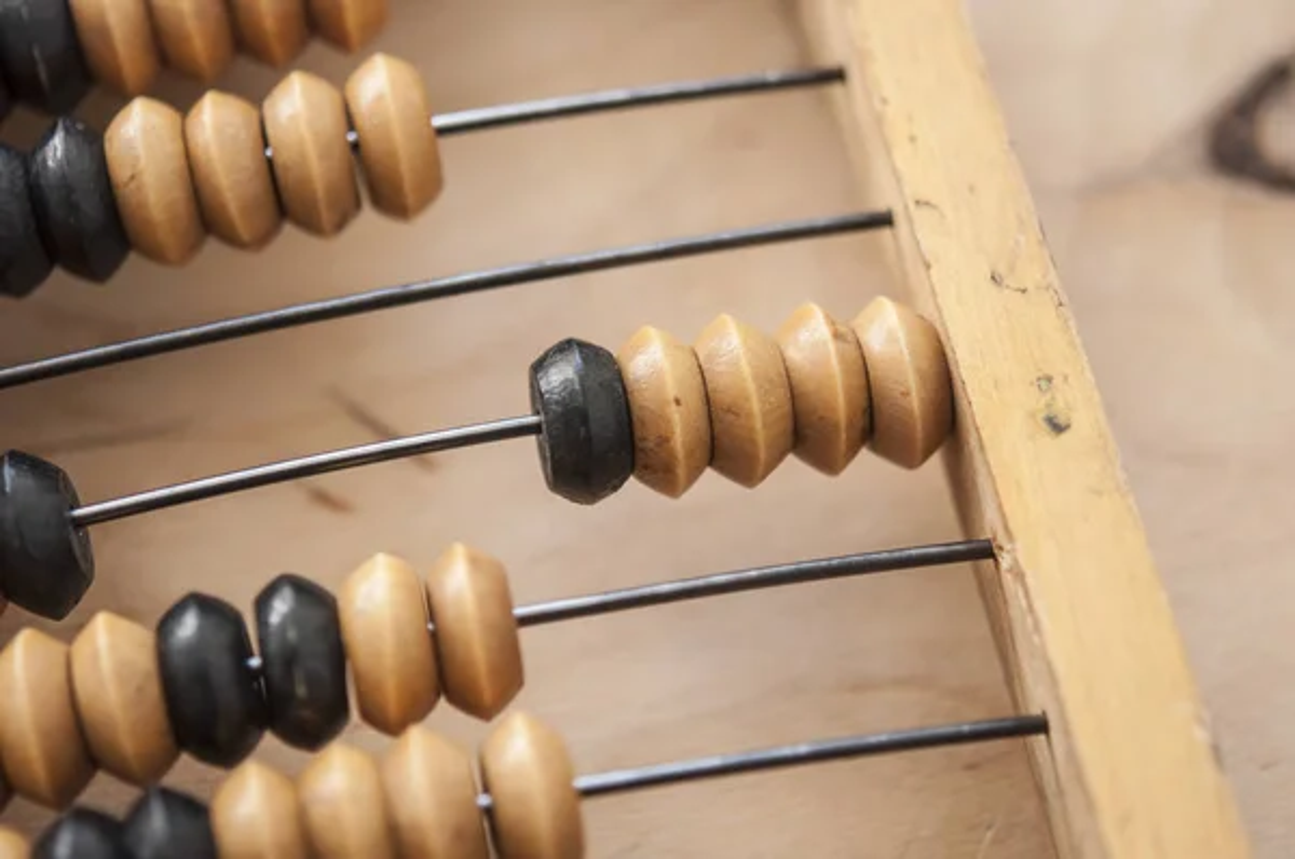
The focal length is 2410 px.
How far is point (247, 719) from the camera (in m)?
0.317
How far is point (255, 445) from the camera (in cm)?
37.4
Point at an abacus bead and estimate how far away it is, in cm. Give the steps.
Pixel: (121, 700)
Edge pixels: (100, 614), (143, 784)
Size in pixels = sqrt((143 - 100)^2 + (784 - 614)^2) = 175 px
True size: about 2.3 cm
Depth = focal length * true size / size in pixels = 2410 * 2.3 / 175 = 31.7 cm
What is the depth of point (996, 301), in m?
0.332
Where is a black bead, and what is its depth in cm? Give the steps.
Pixel: (210, 680)
Edge pixels: (191, 594), (227, 767)
Size in pixels = sqrt((227 - 191)^2 + (767 - 594)^2) = 177 px
True size: about 2.3 cm
Depth = focal length * true size / size in pixels = 2410 * 2.3 / 177 = 31.3 cm
